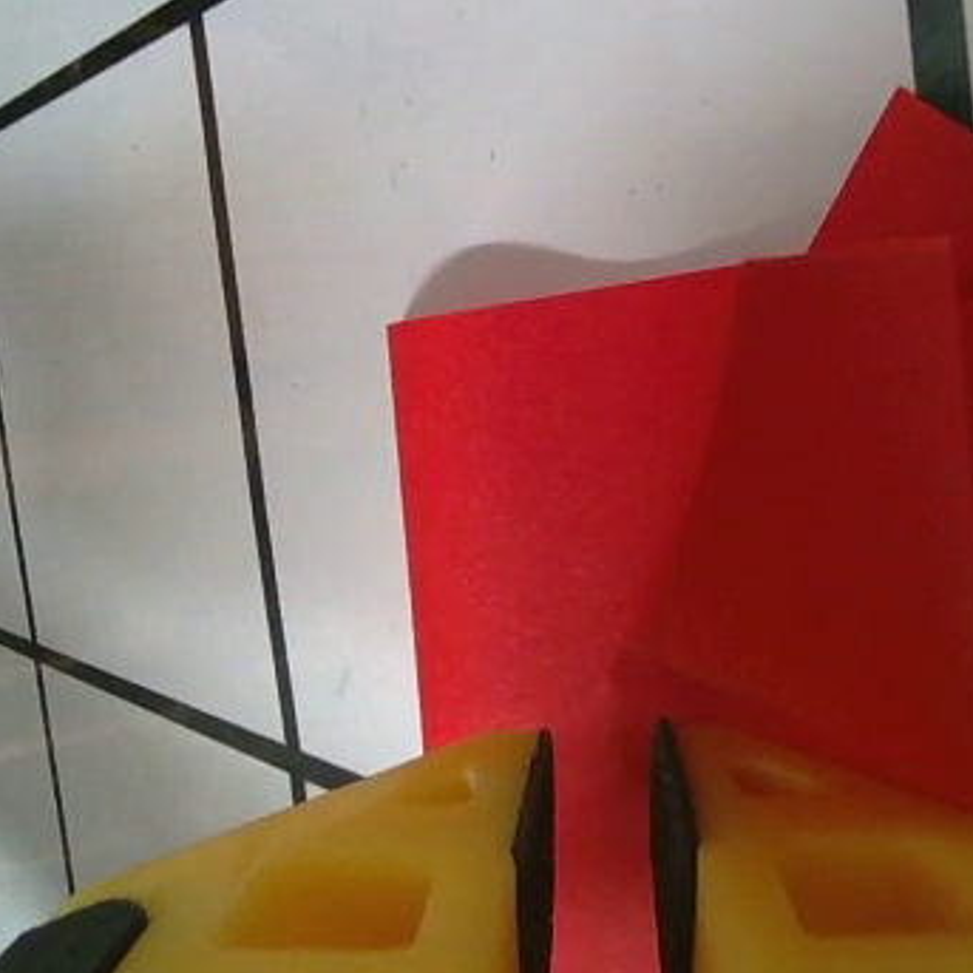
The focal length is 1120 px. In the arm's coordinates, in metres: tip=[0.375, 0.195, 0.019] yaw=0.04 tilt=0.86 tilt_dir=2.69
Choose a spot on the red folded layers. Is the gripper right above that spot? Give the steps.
Red folded layers: at (753, 503)
Spot straight below the gripper: (629, 774)
Gap right in the image ≈ 0.014 m
Gap up in the image ≈ 0.025 m
Image right, in the arm's axes = (cos(yaw), sin(yaw)) = (cos(0.04), sin(0.04)) = (0.999, 0.040)
Image up, in the arm's axes = (-sin(yaw), cos(yaw)) = (-0.040, 0.999)
Move = gap right · image right + gap up · image up = 0.014 · (0.999, 0.040) + 0.025 · (-0.040, 0.999) = (0.013, 0.026) m
Goal = tip + move = (0.375, 0.195) + (0.013, 0.026) = (0.388, 0.221) m
Distance to move = √(0.013² + 0.026²) = 0.029 m
Lined up (within 0.02 m)? 0.029 ≥ 0.02, so no
